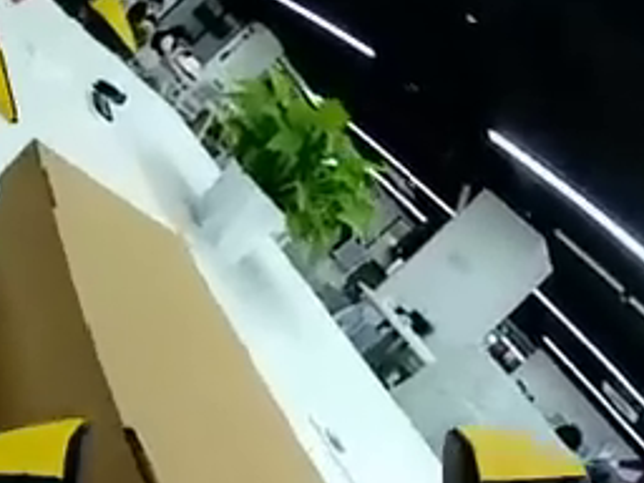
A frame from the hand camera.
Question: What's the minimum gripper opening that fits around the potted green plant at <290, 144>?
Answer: Around 7.9 in.

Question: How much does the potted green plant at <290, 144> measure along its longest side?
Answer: Around 13.6 in.

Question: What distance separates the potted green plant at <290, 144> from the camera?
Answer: Around 34.5 in.

